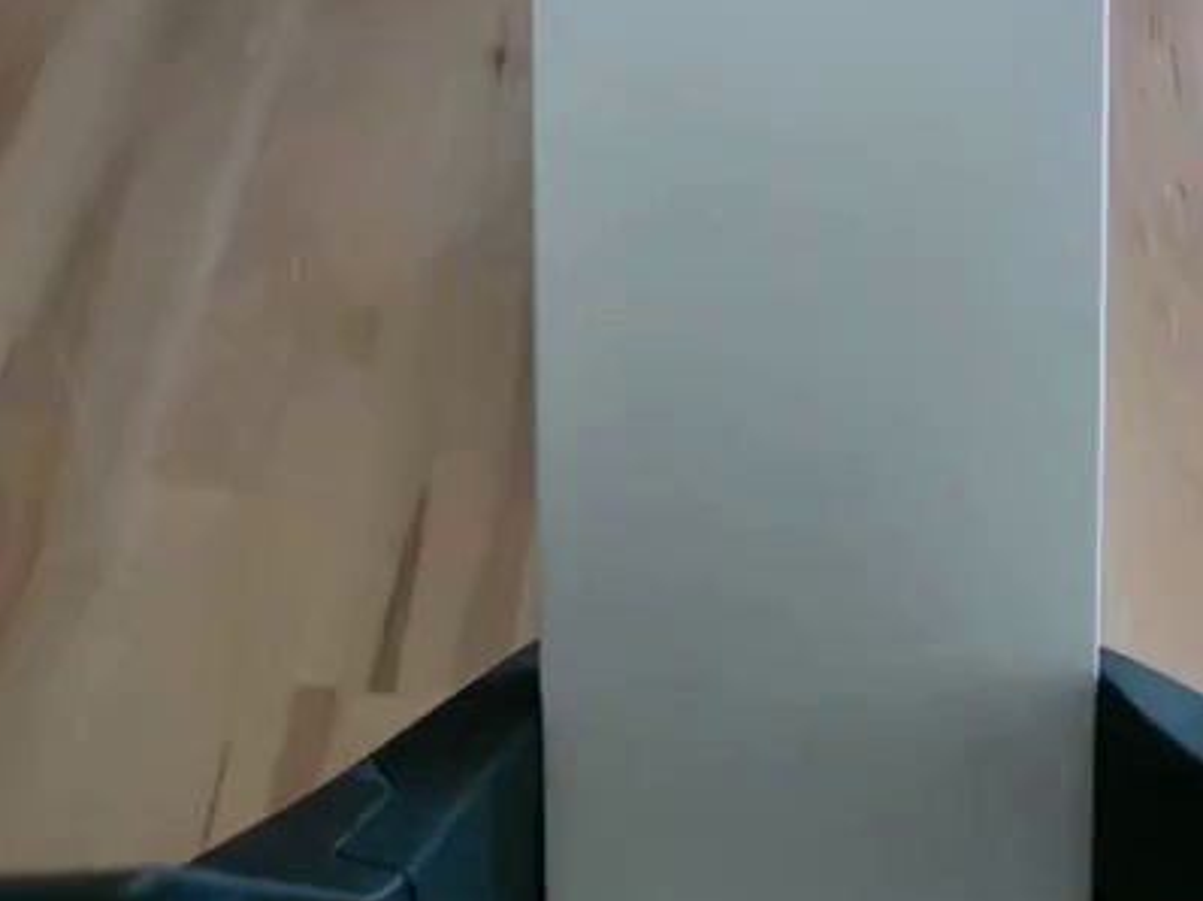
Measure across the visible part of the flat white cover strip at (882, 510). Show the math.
Real size ≈ 4.8 cm
Edge pixels: (539, 510), (1098, 510)
Size in pixels = 1098 − 539 = 559 px
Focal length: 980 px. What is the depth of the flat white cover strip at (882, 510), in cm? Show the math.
Depth = focal length × real size ÷ size in pixels = 980 × 4.8 ÷ 559 = 8.4 cm
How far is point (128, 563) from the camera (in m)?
0.209
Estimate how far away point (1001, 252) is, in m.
0.084
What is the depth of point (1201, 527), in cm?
23.3
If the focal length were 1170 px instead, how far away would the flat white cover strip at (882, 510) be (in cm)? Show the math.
Depth = focal length × real size ÷ size in pixels = 1170 × 4.8 ÷ 559 = 10.0 cm
